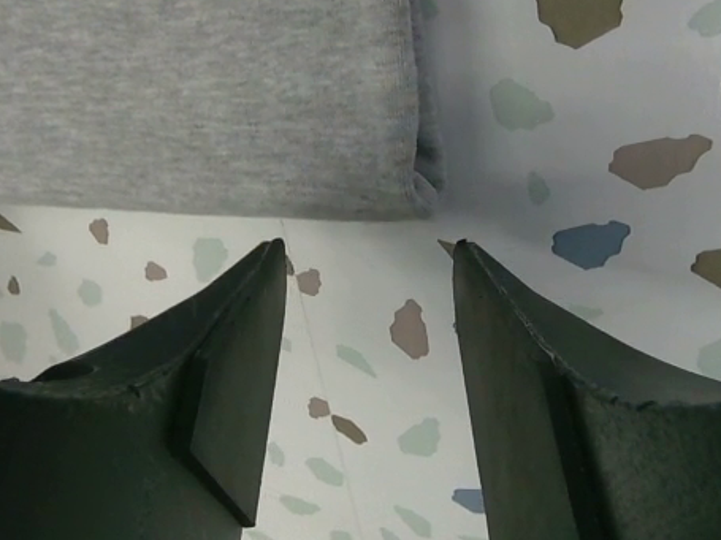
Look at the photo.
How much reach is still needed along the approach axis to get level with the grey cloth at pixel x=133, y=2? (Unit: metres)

0.057 metres

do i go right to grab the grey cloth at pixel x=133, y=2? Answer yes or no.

no

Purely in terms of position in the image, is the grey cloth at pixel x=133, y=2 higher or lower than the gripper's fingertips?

higher

